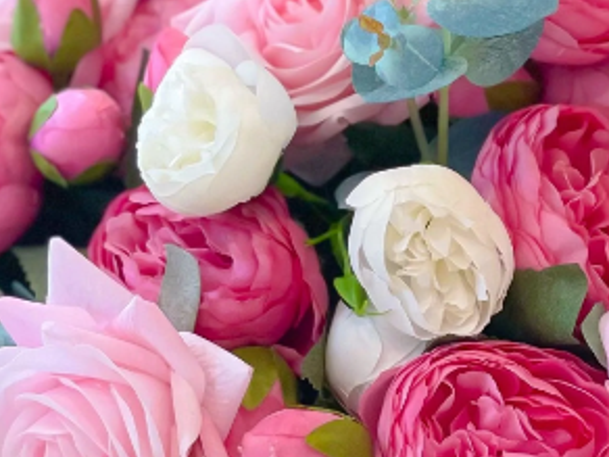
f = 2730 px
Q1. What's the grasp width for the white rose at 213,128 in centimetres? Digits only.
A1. 5.6

